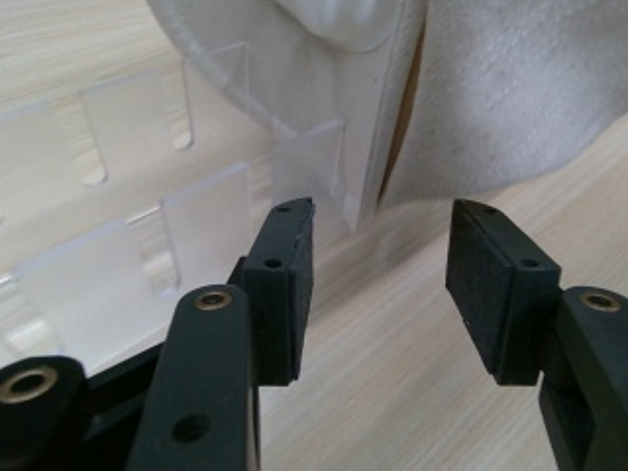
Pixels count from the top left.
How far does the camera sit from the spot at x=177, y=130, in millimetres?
192
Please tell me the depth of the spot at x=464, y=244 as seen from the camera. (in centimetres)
10.2
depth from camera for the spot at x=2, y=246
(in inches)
7.0
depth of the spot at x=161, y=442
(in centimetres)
5.0
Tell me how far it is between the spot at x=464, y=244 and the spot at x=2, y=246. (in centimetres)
17.6
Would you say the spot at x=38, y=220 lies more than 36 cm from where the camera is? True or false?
false
